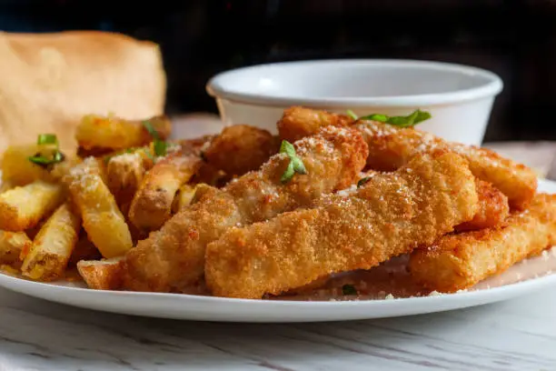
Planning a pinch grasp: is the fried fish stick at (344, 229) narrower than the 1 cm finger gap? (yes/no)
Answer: No
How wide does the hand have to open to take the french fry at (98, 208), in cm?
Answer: 1.2 cm
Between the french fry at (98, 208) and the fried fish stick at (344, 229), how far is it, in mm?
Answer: 84 mm
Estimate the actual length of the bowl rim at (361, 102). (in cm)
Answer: 11.7 cm
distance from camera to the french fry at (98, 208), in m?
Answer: 0.368 m
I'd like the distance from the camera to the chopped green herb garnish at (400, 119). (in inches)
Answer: 15.7 in
